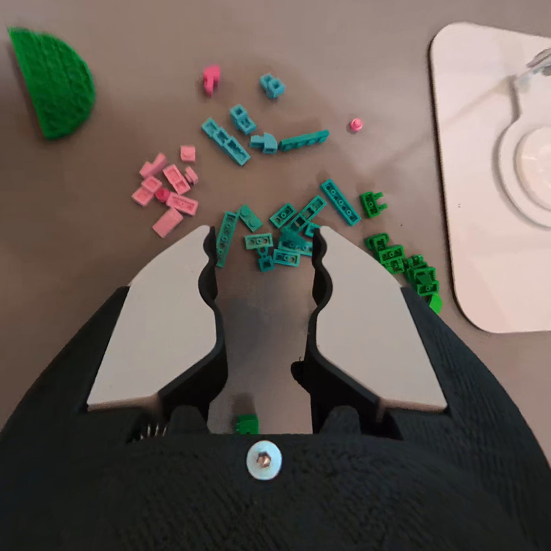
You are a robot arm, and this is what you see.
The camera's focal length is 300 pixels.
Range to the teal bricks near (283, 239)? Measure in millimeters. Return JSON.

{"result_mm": 177}

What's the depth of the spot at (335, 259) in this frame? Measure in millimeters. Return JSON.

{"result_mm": 106}

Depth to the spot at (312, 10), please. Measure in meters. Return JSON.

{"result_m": 0.194}

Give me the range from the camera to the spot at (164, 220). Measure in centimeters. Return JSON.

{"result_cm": 16.4}

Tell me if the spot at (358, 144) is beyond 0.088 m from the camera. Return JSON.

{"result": true}

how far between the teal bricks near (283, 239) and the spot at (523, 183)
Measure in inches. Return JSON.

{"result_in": 7.0}

